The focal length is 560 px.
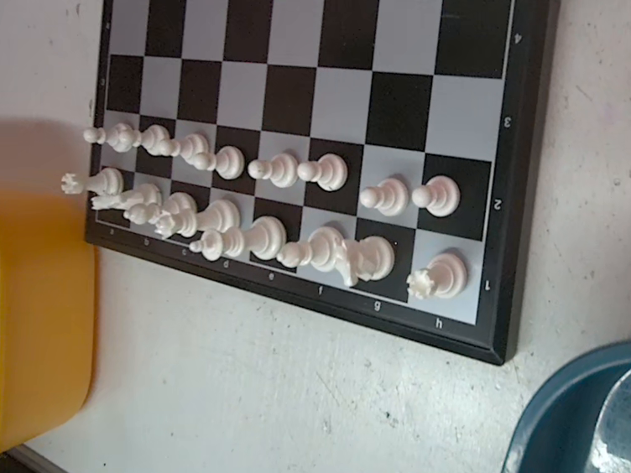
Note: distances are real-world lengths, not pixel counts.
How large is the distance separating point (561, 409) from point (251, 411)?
0.200 meters

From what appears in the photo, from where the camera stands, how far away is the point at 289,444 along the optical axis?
323 mm

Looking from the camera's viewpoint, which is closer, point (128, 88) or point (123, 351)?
point (128, 88)

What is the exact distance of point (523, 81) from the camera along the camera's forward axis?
0.211 meters

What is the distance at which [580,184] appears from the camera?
21.4 cm

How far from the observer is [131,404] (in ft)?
1.325

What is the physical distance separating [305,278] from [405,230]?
0.061 meters

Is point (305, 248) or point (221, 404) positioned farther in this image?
point (221, 404)

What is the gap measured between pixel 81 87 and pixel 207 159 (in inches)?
6.77

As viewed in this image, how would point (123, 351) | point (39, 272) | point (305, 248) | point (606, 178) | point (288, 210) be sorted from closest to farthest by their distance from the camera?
point (606, 178) → point (305, 248) → point (288, 210) → point (39, 272) → point (123, 351)

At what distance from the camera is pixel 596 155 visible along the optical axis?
20.9 cm

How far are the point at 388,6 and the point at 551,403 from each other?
0.566ft

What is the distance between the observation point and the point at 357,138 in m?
0.263

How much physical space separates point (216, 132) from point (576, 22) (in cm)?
19.2

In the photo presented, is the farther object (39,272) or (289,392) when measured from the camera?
(39,272)

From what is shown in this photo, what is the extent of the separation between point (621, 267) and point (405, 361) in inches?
4.37

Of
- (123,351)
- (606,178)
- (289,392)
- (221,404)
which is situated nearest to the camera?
(606,178)

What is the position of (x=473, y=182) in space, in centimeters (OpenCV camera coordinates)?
(6.6, -2.1, 22.7)

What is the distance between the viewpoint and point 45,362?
0.391 m

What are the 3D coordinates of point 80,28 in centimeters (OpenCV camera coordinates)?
(-15.2, -13.4, 41.9)

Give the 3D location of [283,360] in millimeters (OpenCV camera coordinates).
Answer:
(-14, 61, 322)

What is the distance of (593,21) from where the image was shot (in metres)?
0.206

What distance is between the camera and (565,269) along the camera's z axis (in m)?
0.221
